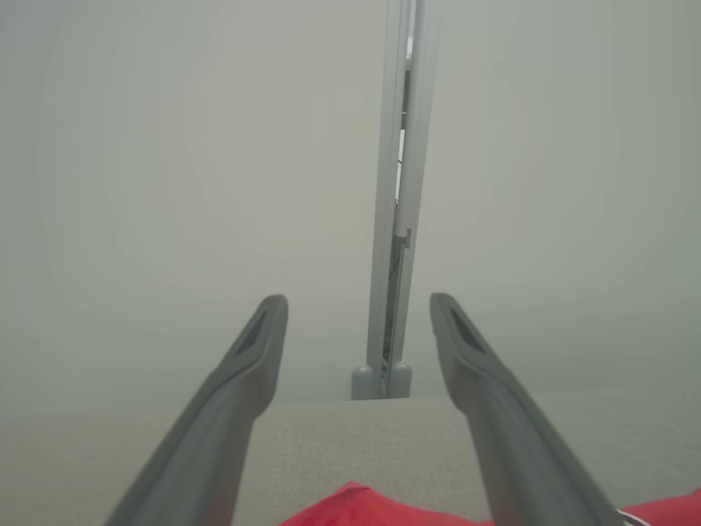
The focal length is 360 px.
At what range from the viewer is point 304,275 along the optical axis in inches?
23.49

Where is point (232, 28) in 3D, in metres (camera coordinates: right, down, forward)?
(-0.156, -0.311, 0.484)

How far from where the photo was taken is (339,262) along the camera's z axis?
596 millimetres

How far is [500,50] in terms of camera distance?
525mm

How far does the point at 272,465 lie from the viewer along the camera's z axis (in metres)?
0.29

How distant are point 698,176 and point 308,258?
0.71 metres

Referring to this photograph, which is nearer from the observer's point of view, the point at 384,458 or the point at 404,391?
the point at 384,458

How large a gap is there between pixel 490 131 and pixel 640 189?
30.7 centimetres

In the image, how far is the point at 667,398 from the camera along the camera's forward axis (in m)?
0.40

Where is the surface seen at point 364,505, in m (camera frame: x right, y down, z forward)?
(0.010, 0.168, 0.236)

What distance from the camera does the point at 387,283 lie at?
0.62 meters

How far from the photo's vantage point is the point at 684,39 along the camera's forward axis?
1.751ft

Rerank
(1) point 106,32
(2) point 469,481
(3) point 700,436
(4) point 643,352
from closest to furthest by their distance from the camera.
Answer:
(2) point 469,481, (3) point 700,436, (1) point 106,32, (4) point 643,352

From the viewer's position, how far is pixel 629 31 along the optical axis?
526 millimetres

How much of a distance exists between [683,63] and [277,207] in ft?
2.28

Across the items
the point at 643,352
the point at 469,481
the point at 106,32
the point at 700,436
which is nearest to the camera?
the point at 469,481

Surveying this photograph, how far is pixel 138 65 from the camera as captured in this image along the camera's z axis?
488 mm

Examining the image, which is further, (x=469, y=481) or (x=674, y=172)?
(x=674, y=172)

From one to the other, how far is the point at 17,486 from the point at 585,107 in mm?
819

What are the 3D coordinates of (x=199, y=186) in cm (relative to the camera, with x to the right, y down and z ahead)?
(-22.4, -11.2, 54.2)

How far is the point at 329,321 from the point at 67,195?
1.440ft

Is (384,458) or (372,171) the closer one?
(384,458)
